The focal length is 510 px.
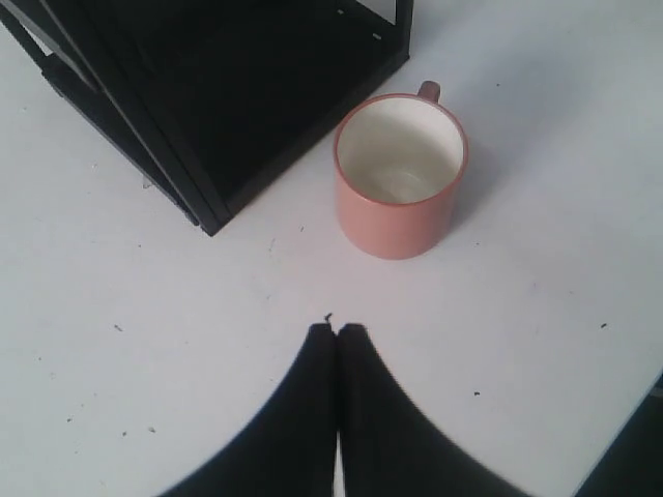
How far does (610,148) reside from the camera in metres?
0.394

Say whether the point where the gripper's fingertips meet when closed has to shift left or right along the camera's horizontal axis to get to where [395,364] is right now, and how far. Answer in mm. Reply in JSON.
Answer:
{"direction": "right", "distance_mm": 41}

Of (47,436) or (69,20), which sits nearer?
(69,20)

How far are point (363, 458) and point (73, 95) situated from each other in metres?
0.428

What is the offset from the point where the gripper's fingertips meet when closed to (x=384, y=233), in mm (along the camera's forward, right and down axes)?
(201, 33, -27)

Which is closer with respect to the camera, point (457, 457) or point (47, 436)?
point (457, 457)

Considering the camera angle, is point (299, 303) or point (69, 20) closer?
point (69, 20)

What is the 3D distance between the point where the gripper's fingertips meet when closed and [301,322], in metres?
0.233

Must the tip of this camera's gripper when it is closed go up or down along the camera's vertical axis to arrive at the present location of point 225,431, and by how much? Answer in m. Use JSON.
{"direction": "down", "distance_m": 0.097}

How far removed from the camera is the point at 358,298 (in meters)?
0.354

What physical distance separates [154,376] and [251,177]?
6.02 inches

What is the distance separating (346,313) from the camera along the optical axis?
13.79 inches

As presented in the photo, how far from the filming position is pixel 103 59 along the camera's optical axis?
0.217 metres

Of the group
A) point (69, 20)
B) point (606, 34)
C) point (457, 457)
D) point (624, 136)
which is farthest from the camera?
point (606, 34)

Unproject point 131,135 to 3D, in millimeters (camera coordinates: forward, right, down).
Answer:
(396, -154, -70)

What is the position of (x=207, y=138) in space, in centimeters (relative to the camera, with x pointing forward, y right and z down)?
(40.2, -9.7, -6.9)

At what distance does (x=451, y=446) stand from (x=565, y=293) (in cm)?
30.9

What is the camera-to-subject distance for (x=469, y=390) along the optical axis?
324mm

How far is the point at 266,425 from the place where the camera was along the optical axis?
76mm

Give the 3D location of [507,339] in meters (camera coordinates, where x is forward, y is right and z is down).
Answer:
(0.336, 0.116, 0.074)

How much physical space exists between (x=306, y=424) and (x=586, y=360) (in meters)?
0.305

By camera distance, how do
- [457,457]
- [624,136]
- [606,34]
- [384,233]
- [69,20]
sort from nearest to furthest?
1. [457,457]
2. [69,20]
3. [384,233]
4. [624,136]
5. [606,34]

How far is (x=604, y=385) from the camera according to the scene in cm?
31.8

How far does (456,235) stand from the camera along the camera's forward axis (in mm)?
371

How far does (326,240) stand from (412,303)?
0.077 meters

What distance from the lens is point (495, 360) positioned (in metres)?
0.330

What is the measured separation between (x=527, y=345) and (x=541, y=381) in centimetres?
2.3
